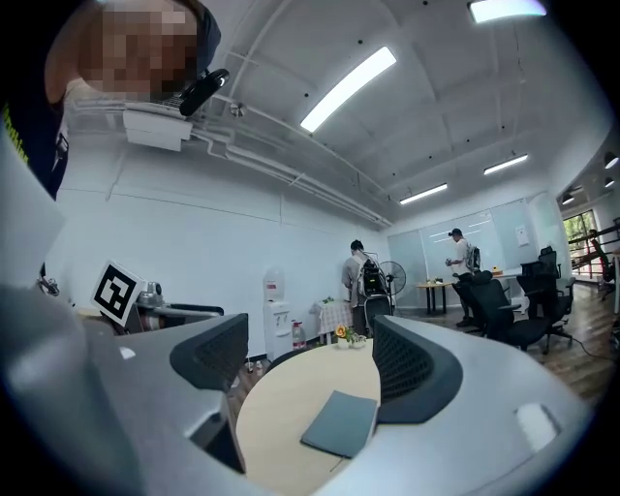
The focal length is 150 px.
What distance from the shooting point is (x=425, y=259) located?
353.9 cm

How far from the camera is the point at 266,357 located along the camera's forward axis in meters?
1.808

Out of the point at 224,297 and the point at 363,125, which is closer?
the point at 224,297

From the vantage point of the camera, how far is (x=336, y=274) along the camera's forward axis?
9.889 feet

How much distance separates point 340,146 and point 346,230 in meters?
1.920

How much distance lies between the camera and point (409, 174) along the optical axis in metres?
3.113

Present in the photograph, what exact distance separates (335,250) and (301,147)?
7.370ft

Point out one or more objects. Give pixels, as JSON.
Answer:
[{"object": "notebook", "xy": [341, 425]}]

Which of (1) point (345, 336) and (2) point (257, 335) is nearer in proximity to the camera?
(1) point (345, 336)

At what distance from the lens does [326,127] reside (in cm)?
222.8

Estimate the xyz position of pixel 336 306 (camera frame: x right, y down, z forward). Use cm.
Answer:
(39.1, 85.9, 194.7)

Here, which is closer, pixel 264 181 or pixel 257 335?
pixel 257 335

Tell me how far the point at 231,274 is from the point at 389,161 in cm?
402.7

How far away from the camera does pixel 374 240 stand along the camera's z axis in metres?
4.404

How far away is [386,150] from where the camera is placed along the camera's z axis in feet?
8.762

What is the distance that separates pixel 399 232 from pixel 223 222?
4.755 meters

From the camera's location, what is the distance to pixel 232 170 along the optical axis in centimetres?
206.9

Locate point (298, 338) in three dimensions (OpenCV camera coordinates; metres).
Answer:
(-0.144, 1.339, 1.893)
